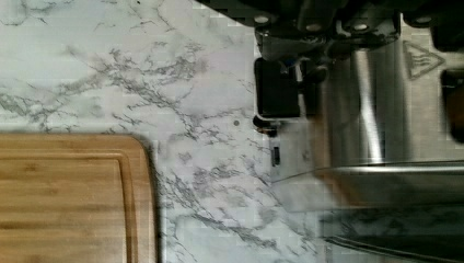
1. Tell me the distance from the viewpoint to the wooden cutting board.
Approx. 312 mm.
